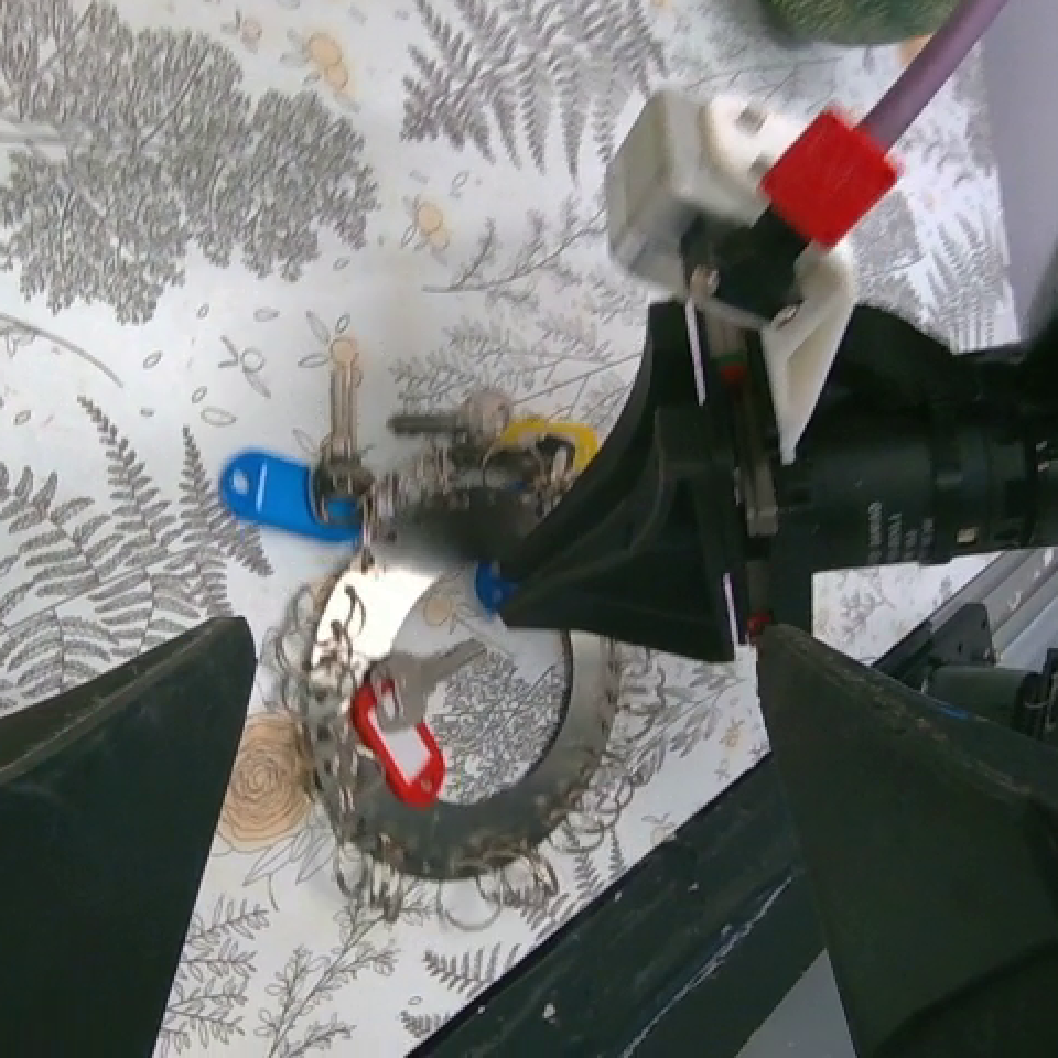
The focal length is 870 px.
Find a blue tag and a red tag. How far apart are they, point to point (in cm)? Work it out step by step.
Blue tag: at (270, 490), depth ≈ 25.8 cm
Red tag: at (411, 759), depth ≈ 29.2 cm
Difference across the image ≈ 9.7 cm
Depth difference = 29.2 − 25.8 = 3.4 cm
Distance = √(difference across the image² + depth difference²) = √(9.7² + 3.4²) = 10.3 cm
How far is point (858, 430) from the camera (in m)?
0.220
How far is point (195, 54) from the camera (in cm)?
24.8
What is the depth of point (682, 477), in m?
0.210
